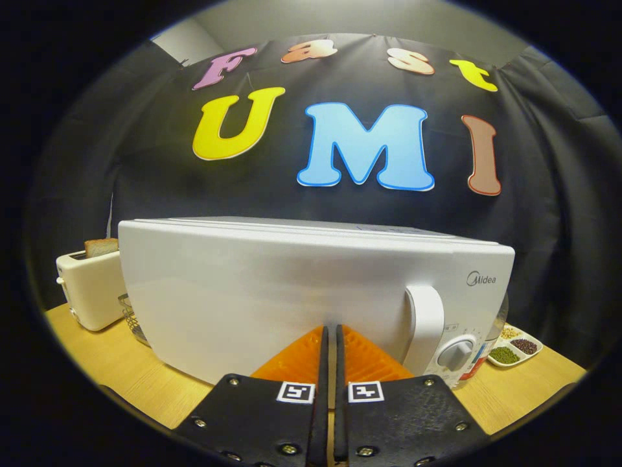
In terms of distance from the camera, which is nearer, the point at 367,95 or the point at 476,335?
the point at 476,335

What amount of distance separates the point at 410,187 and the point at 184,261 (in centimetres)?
48.7

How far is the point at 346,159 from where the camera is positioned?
48.7 cm

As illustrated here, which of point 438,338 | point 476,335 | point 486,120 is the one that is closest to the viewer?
point 438,338

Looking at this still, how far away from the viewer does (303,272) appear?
0.420ft

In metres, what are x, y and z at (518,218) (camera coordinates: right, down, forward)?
(0.628, -0.063, 0.416)

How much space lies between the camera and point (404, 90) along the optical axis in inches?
17.91

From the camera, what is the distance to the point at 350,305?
0.127m

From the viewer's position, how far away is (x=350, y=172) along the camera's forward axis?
486 mm

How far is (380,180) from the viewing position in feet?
1.548

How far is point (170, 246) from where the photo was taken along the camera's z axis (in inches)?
5.53

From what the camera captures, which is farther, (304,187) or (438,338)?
(304,187)

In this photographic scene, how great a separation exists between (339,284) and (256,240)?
0.060 meters

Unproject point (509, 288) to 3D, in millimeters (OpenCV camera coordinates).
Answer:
(630, 198, 433)

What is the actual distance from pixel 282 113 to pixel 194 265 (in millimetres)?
569

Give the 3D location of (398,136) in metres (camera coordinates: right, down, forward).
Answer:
(0.215, -0.290, 0.459)

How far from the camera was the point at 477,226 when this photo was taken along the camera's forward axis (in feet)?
1.474

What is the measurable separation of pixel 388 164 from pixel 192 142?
23.89 inches

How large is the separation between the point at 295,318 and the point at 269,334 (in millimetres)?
27

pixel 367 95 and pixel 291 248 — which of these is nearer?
pixel 291 248

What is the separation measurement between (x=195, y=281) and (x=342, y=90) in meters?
0.657

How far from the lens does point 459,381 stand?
0.158 meters

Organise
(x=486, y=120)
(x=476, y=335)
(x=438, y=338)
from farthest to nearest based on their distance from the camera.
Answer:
(x=486, y=120), (x=476, y=335), (x=438, y=338)
